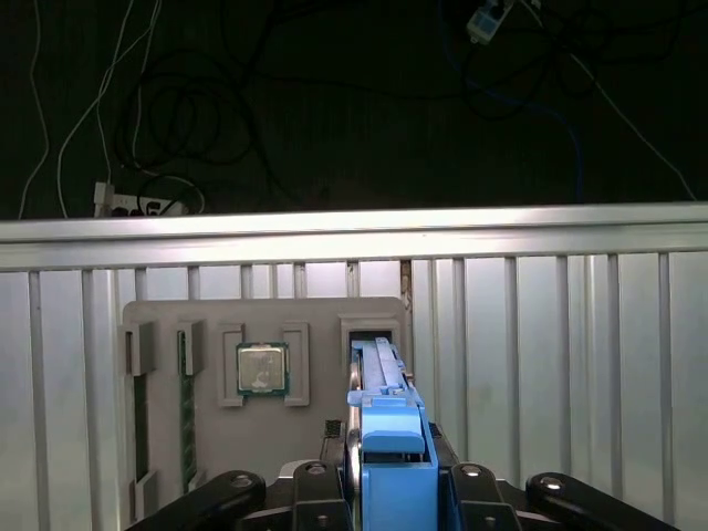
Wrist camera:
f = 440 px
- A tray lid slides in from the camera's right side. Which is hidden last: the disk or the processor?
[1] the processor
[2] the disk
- 1
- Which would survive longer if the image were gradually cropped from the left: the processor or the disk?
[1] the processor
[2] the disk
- 2
